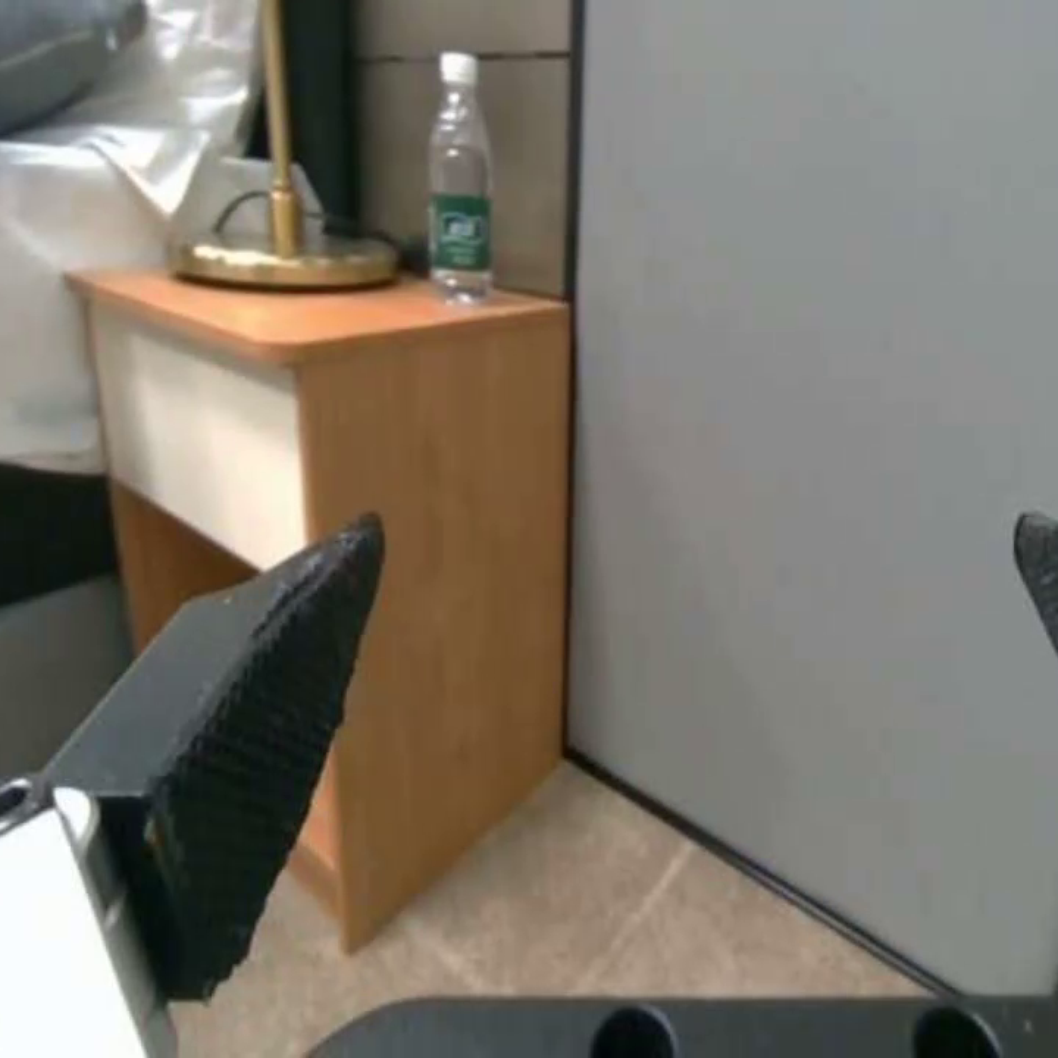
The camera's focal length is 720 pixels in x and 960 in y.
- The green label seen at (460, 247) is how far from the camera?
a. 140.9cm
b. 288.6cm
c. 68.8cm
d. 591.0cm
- c. 68.8cm
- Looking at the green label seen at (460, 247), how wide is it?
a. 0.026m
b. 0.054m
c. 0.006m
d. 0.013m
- b. 0.054m
